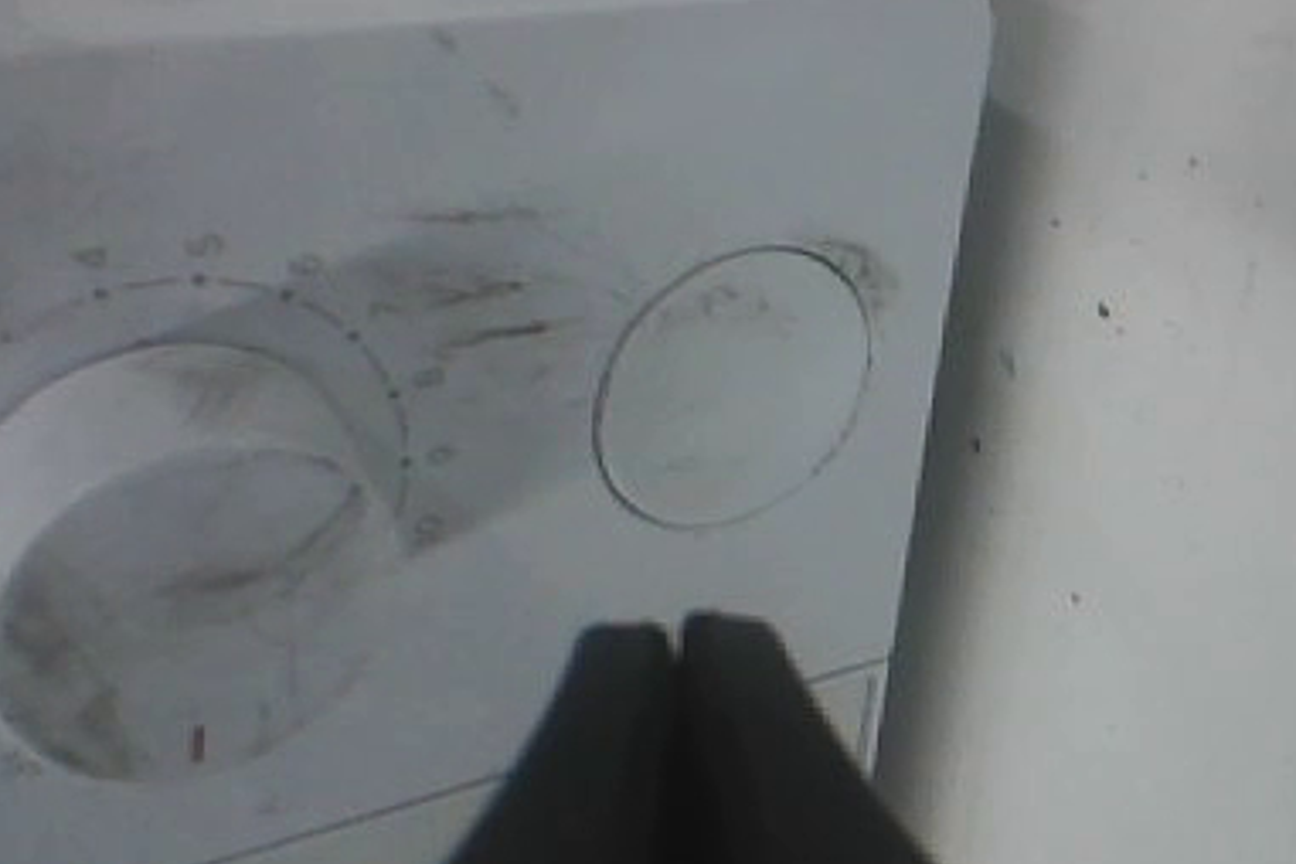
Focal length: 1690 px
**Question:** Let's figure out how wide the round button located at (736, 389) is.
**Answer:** 36 millimetres

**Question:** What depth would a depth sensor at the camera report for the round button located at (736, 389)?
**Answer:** 191 millimetres

